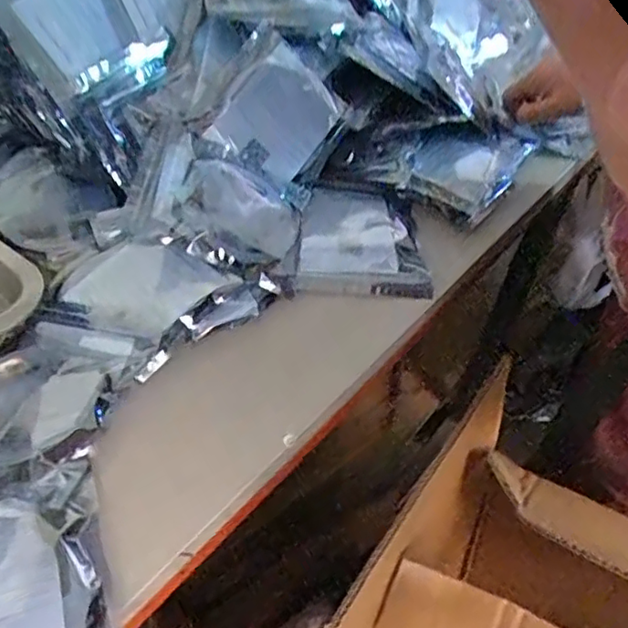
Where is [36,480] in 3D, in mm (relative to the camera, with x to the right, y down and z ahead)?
(-164, 98, 357)

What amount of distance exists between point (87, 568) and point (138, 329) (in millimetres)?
165

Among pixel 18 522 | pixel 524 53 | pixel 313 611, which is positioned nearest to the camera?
pixel 18 522

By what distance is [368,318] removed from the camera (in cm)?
50.1

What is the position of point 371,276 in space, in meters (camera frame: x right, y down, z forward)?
(0.050, -0.033, 0.530)

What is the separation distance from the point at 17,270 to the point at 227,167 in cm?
19.3

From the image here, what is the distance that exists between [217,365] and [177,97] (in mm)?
241

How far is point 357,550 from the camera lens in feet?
2.662

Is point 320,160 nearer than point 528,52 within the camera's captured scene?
Yes

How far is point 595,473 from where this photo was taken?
625 millimetres

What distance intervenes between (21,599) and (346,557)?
55.9 cm

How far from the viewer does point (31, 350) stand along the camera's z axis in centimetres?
43.6

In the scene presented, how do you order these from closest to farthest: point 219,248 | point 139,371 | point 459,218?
point 139,371 < point 219,248 < point 459,218

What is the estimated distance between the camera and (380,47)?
2.033 feet

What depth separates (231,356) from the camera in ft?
1.523

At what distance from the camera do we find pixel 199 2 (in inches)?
22.63

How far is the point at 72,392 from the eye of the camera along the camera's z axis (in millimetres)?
398

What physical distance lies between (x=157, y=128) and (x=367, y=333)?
244 millimetres

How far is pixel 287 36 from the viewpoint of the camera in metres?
0.566

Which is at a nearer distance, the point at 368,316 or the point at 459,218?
the point at 368,316

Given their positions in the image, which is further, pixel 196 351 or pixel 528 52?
pixel 528 52

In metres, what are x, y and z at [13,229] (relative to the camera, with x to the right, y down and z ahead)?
(-0.255, -0.072, 0.514)

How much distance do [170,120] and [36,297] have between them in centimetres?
19.4
